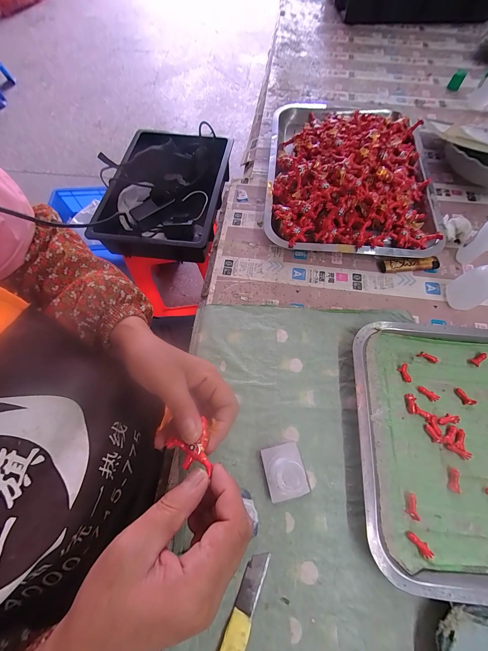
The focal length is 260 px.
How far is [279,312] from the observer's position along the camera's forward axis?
355 mm

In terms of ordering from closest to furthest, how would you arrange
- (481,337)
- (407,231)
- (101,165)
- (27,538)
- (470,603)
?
(27,538) → (470,603) → (481,337) → (407,231) → (101,165)

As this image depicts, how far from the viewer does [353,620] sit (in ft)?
0.767

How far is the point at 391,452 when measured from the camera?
284mm

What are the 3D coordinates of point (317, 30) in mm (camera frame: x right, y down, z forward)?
(200, -807, 703)

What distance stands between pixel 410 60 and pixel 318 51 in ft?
0.713

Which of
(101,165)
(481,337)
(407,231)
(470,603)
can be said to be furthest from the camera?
(101,165)

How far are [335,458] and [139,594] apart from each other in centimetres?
21.2

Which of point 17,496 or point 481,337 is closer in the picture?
point 17,496

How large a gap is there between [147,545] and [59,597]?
0.514 ft

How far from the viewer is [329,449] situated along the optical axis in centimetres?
28.9

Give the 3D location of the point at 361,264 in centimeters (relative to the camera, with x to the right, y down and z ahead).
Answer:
(17.6, -9.2, 38.7)

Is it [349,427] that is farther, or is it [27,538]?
[349,427]

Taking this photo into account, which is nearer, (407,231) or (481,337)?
(481,337)

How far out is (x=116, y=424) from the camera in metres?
0.266

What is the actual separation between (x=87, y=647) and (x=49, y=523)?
3.35 inches

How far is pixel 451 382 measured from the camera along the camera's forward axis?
0.312 m

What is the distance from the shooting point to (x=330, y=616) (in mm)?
235

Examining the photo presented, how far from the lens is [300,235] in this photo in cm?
37.0

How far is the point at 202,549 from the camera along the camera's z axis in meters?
0.166

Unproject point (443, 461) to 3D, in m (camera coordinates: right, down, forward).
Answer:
(0.218, 0.149, 0.281)

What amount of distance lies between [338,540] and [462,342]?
0.270 m

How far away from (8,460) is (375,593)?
337 mm
